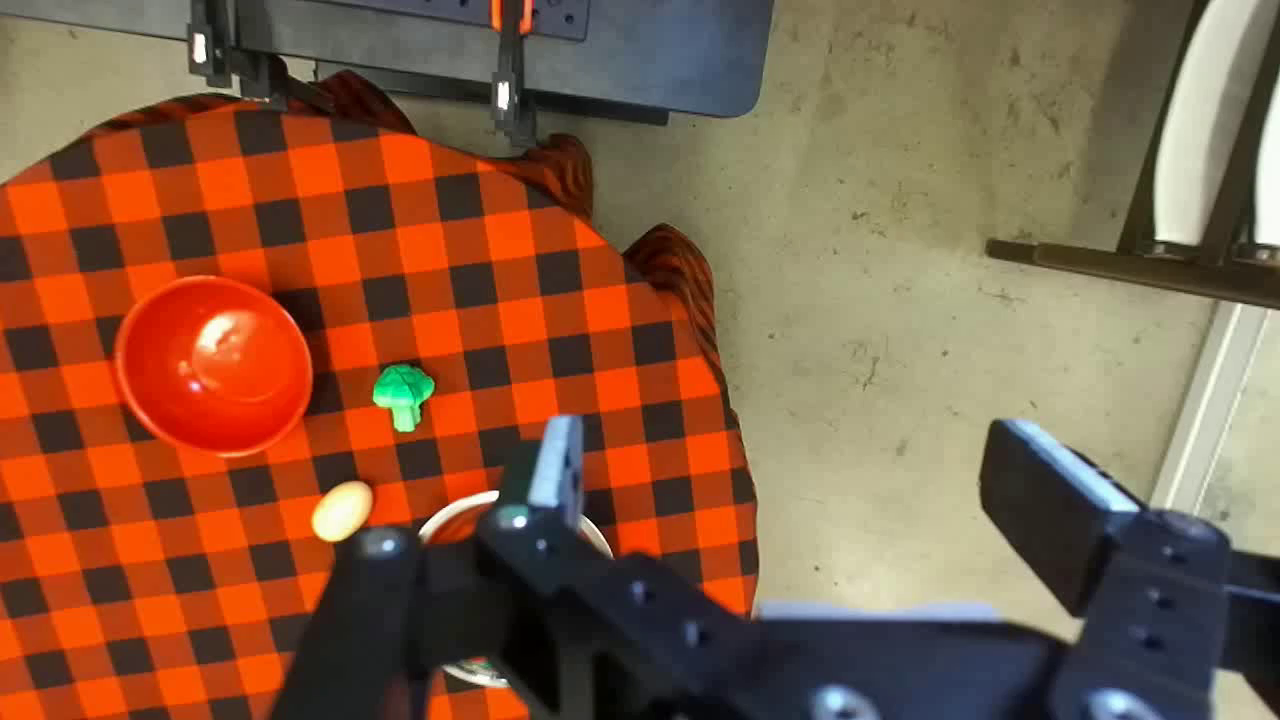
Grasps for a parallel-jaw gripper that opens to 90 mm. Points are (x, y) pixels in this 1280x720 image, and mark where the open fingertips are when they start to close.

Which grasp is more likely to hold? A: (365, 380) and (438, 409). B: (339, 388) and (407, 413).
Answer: A

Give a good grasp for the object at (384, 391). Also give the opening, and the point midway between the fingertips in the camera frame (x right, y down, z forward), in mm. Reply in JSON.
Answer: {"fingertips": [[372, 368], [434, 423]], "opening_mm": 74, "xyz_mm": [-216, 31, 669]}

